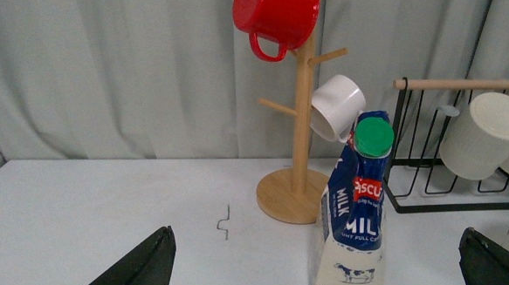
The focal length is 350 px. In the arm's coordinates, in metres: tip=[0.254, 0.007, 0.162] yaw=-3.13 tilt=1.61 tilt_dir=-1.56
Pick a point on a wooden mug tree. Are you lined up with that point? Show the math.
Wooden mug tree: at (288, 193)
Where the gripper would land if lowered vertically: below the image
Error right in the image: about 0.015 m
Error up in the image: about 0.353 m
Image right, in the arm's axes = (cos(yaw), sin(yaw)) = (cos(-3.13), sin(-3.13)) = (-1.000, -0.012)
Image up, in the arm's axes = (-sin(yaw), cos(yaw)) = (0.012, -1.000)
Move = error right * image right + error up * image up = 0.015 * (-1.000, -0.012) + 0.353 * (0.012, -1.000) = (-0.011, -0.353) m
Goal = tip + move = (0.254, 0.007) + (-0.011, -0.353) = (0.243, -0.346) m
Length of the move = sqrt((-0.011)^2 + (-0.353)^2) = 0.353 m
Lined up (within 0.02 m)? 0.353 >= 0.02, so no
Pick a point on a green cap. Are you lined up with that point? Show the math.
Green cap: at (373, 139)
Where the gripper would land if lowered vertically: below the image
Error right in the image: about 0.066 m
Error up in the image: about 0.162 m
Image right, in the arm's axes = (cos(yaw), sin(yaw)) = (cos(-3.13), sin(-3.13)) = (-1.000, -0.012)
Image up, in the arm's axes = (-sin(yaw), cos(yaw)) = (0.012, -1.000)
Move = error right * image right + error up * image up = 0.066 * (-1.000, -0.012) + 0.162 * (0.012, -1.000) = (-0.064, -0.163) m
Goal = tip + move = (0.254, 0.007) + (-0.064, -0.163) = (0.190, -0.156) m
Length of the move = sqrt((-0.064)^2 + (-0.163)^2) = 0.175 m
Lined up (within 0.02 m)? 0.175 >= 0.02, so no
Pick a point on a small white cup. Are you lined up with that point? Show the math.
Small white cup: at (338, 101)
Where the gripper would land if lowered vertically: below the image
Error right in the image: about 0.072 m
Error up in the image: about 0.352 m
Image right, in the arm's axes = (cos(yaw), sin(yaw)) = (cos(-3.13), sin(-3.13)) = (-1.000, -0.012)
Image up, in the arm's axes = (-sin(yaw), cos(yaw)) = (0.012, -1.000)
Move = error right * image right + error up * image up = 0.072 * (-1.000, -0.012) + 0.352 * (0.012, -1.000) = (-0.068, -0.353) m
Goal = tip + move = (0.254, 0.007) + (-0.068, -0.353) = (0.186, -0.346) m
Length of the move = sqrt((-0.068)^2 + (-0.353)^2) = 0.359 m
Lined up (within 0.02 m)? 0.359 >= 0.02, so no
